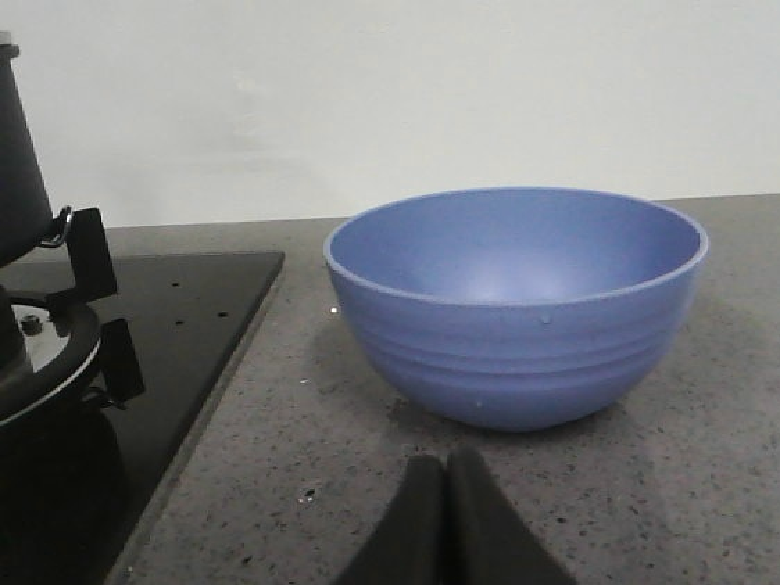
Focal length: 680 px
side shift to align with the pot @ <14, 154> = left: 0.183 metres
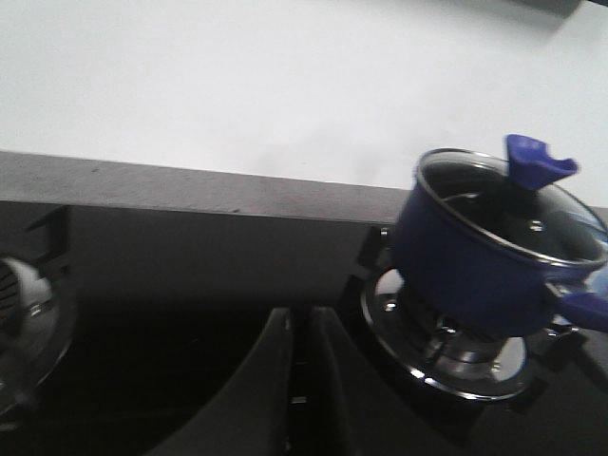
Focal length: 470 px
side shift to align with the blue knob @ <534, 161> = right: 0.176 metres
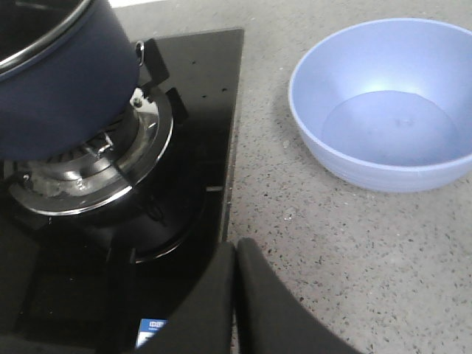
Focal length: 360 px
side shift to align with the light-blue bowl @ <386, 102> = right: 0.134 metres
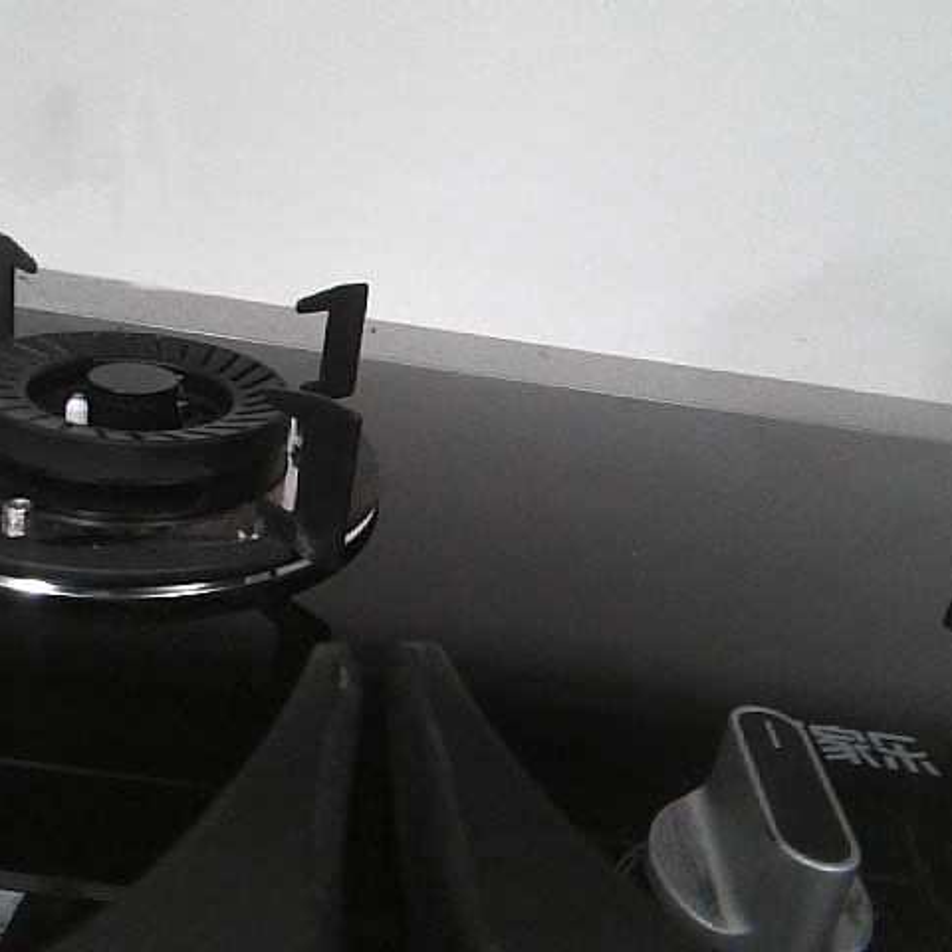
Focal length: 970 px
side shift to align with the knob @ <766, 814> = right: 0.070 metres
